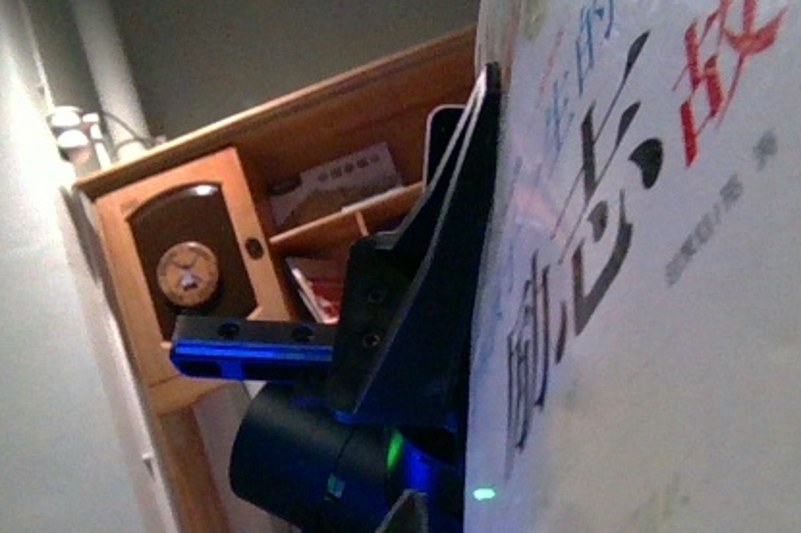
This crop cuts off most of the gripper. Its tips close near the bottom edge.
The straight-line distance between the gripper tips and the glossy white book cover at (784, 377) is 0.048 m.
